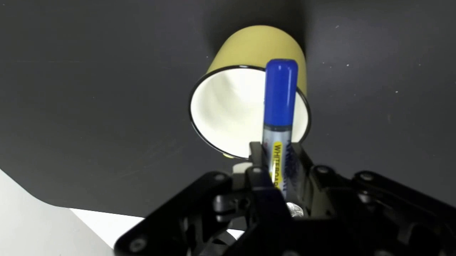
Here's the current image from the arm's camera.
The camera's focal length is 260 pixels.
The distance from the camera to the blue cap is 5.4 in.
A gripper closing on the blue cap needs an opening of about 0.7 in.
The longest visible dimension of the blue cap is 1.4 in.
